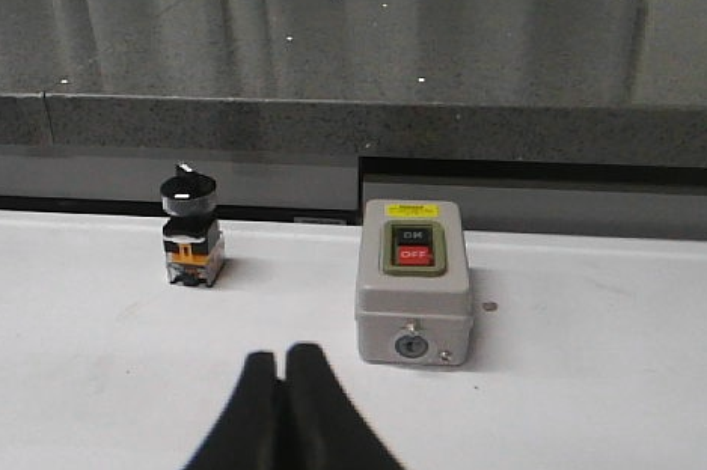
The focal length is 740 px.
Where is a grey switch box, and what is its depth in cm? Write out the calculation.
Pixel: (413, 299)
Edge pixels: (356, 280), (469, 284)
Span in the image = √((469 − 356)² + (284 − 280)²) = 113 px
True span ≈ 5.6 cm
Distance from the camera = focal length × true span ÷ span in the image = 740 × 5.6 ÷ 113 = 36.7 cm
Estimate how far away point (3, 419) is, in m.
0.369
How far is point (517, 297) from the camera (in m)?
0.447
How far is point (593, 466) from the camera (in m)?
0.329
